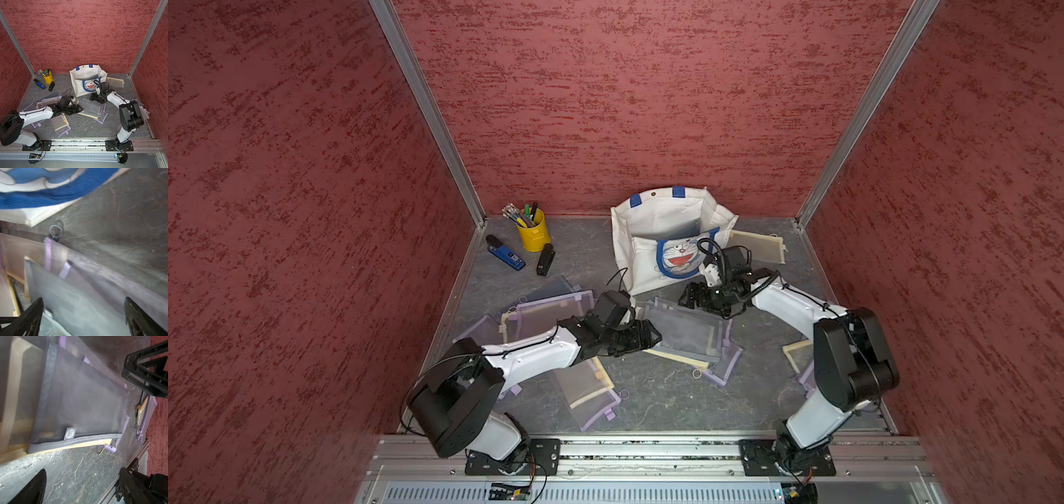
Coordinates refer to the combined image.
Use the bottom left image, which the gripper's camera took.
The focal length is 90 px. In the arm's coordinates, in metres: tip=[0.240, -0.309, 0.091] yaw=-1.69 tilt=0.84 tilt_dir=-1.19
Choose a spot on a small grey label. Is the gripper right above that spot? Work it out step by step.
Small grey label: at (69, 433)
Where the gripper would land: (52, 451)
Offset right in the image ≈ 0.032 m
Offset up in the image ≈ 0.020 m
Image right, in the arm's axes = (cos(yaw), sin(yaw)) = (cos(-1.69), sin(-1.69)) = (-0.119, -0.993)
Image up, in the arm's axes = (-sin(yaw), cos(yaw)) = (0.993, -0.119)
Move = offset right · image right + offset up · image up = 0.032 · (-0.119, -0.993) + 0.020 · (0.993, -0.119) = (0.016, -0.034) m
Goal = tip + move = (0.240, -0.309) + (0.016, -0.034) = (0.256, -0.343) m
Distance to move = √(0.016² + (-0.034)²) = 0.038 m
Lined up (within 0.02 m)? 0.038 ≥ 0.02, so no
